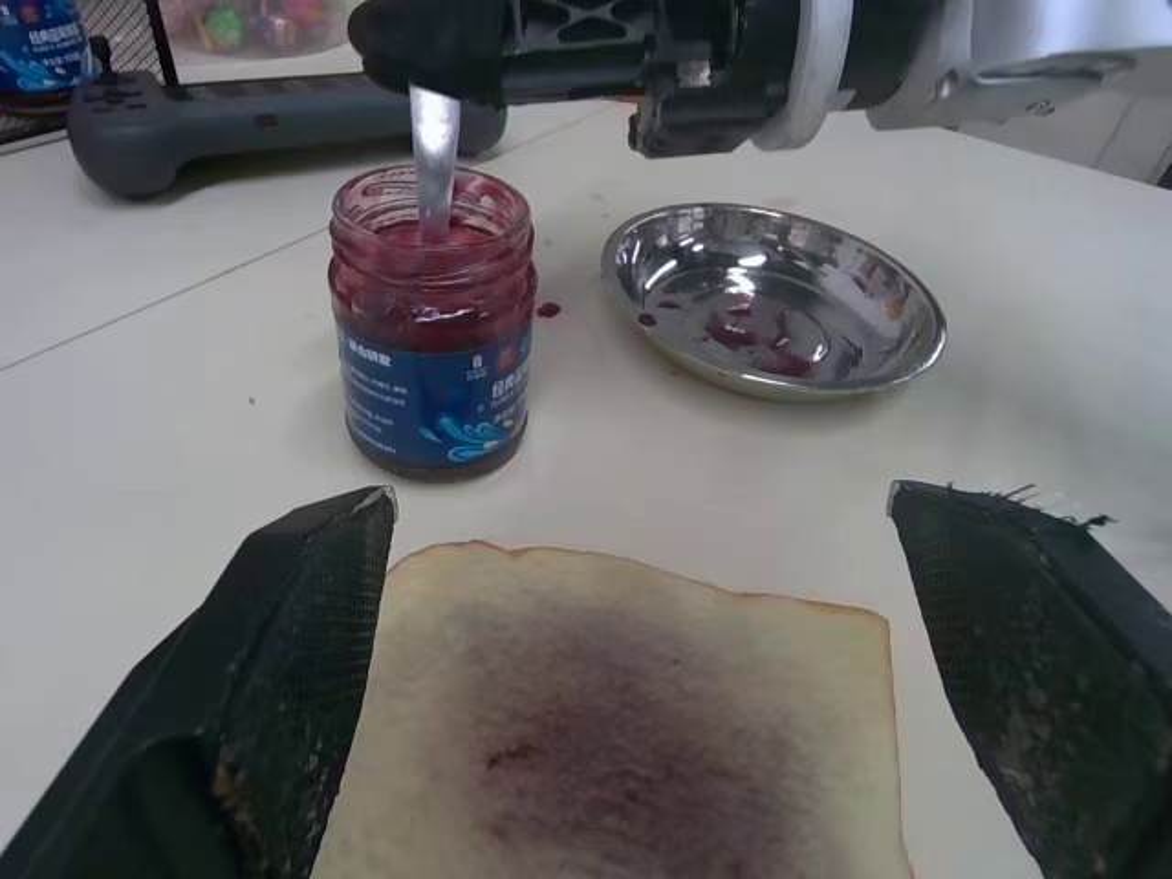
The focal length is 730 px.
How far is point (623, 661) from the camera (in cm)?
17.4
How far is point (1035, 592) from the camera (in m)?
0.07
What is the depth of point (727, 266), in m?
0.34
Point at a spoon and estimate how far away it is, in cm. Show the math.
Position in the image: (431, 152)
Edges: (435, 94), (435, 233)
Apparent size = 233 − 94 = 139 px
True size ≈ 3.4 cm
Distance from the camera = focal length × true size ÷ apparent size = 730 × 3.4 ÷ 139 = 17.9 cm
